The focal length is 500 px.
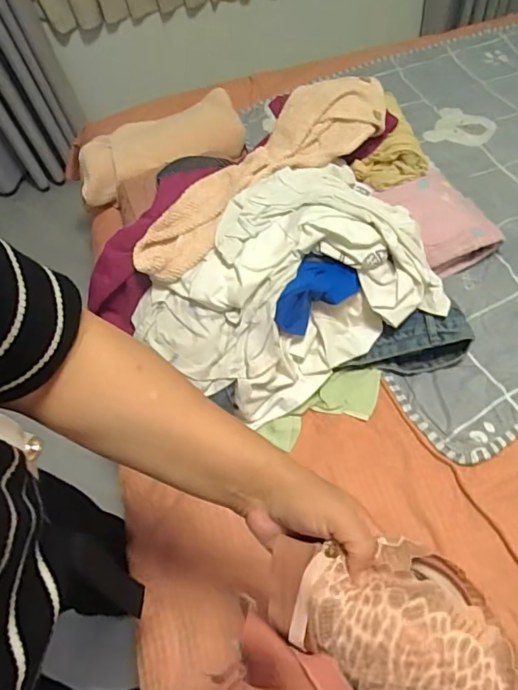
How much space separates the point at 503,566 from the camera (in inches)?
26.80

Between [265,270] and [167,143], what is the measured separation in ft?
1.922

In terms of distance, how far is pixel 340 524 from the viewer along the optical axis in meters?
0.367

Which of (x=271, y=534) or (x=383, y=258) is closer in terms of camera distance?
(x=271, y=534)

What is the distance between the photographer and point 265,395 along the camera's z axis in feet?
2.559

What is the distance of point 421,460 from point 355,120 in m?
0.593

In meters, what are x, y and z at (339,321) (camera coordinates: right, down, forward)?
(0.127, -0.038, 0.781)

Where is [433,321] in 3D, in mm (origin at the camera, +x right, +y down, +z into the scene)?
(273, -38, 768)

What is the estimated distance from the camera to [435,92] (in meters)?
1.205

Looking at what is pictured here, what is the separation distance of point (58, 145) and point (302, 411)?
159.4 cm

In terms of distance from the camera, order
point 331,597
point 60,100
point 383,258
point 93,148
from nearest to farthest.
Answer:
point 331,597 → point 383,258 → point 93,148 → point 60,100

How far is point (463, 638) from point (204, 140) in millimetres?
1039

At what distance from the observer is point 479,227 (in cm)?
85.8

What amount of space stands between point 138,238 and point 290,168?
27.5 centimetres

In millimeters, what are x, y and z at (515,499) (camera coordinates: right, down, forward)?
(363, 216, 710)

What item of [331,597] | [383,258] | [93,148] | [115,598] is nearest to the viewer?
[331,597]

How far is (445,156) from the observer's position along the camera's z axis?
107.8 cm

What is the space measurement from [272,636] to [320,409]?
44.8 cm

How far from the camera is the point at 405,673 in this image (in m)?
0.324

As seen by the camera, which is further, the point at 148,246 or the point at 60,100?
the point at 60,100

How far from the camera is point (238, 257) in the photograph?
731 mm

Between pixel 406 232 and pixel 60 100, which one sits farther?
pixel 60 100

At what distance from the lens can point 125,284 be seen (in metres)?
0.852
